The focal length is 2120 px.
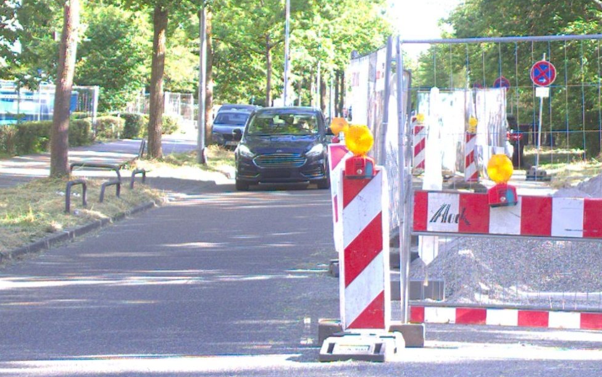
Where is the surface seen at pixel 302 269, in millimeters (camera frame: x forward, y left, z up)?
(20698, -11, -787)

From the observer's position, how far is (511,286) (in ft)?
58.8

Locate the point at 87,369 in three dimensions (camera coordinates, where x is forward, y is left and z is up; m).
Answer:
(13.05, 1.30, -1.10)

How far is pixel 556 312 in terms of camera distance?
647 inches

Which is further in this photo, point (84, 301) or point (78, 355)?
point (84, 301)

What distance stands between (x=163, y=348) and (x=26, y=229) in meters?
10.5

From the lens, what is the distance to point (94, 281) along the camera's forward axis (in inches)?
780

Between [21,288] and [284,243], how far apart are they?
237 inches

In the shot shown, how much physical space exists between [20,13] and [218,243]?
30546 mm

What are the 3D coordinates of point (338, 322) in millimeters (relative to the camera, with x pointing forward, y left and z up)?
(15594, -275, -979)

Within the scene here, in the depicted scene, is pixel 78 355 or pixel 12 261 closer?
pixel 78 355

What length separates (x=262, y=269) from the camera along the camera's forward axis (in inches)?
827

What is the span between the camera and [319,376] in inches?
491

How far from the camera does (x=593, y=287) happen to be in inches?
719

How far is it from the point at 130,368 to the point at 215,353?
0.83m

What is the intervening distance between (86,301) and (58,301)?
26 centimetres

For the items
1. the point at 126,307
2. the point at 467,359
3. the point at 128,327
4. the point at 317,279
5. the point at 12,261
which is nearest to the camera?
the point at 467,359

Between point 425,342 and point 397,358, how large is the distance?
77 cm

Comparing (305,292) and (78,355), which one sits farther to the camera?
(305,292)

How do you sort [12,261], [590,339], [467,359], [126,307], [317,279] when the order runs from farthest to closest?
[12,261]
[317,279]
[126,307]
[590,339]
[467,359]

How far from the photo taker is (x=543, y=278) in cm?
1826

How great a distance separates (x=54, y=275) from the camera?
20554 millimetres

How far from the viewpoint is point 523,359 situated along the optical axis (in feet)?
43.5
